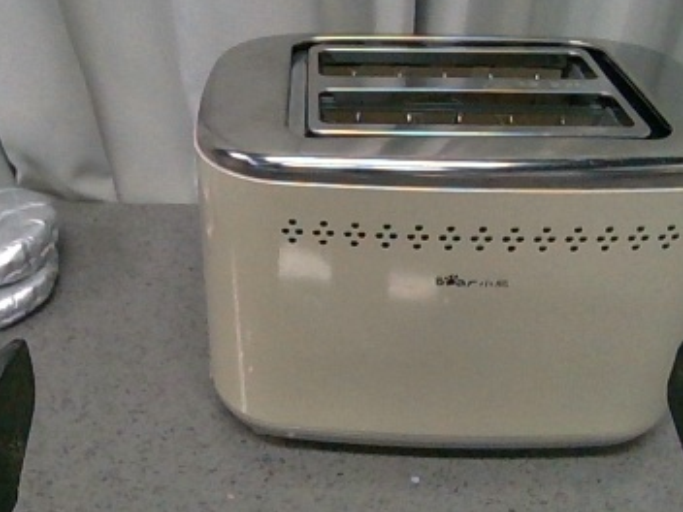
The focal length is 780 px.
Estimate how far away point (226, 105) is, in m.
0.356
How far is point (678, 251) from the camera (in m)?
0.331
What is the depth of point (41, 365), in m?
0.468
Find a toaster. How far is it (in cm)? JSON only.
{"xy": [478, 276], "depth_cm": 33.7}
